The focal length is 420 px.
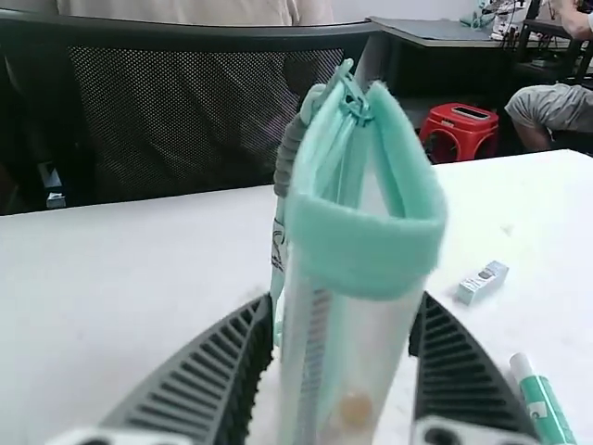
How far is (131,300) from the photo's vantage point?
0.279 m

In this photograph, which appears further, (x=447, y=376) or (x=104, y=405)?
(x=104, y=405)

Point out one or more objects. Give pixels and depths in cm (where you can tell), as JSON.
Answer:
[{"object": "marker", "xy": [537, 400]}, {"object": "teal zipper", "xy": [363, 115]}, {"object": "black mesh chair", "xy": [186, 111]}, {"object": "small white eraser-like block", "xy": [482, 281], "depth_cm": 30.9}]

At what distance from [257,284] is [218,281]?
0.028 meters

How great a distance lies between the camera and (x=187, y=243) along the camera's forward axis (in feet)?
1.053

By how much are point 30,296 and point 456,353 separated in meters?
0.269

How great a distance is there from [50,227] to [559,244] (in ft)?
1.371

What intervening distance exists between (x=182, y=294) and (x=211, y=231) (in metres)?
0.063

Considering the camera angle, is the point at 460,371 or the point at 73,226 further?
the point at 73,226

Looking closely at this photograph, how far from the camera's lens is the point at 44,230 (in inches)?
12.44

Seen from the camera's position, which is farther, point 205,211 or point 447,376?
point 205,211

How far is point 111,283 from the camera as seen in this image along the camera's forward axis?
11.31 inches

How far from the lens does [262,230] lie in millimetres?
338

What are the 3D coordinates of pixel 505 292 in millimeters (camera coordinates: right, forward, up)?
(164, 318, -57)

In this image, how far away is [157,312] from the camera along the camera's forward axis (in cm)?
27.4

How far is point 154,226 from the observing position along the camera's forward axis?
0.331 m

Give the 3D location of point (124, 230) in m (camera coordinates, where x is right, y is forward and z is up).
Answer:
(-0.125, 0.324, -0.011)

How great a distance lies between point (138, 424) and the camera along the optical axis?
3.24 inches
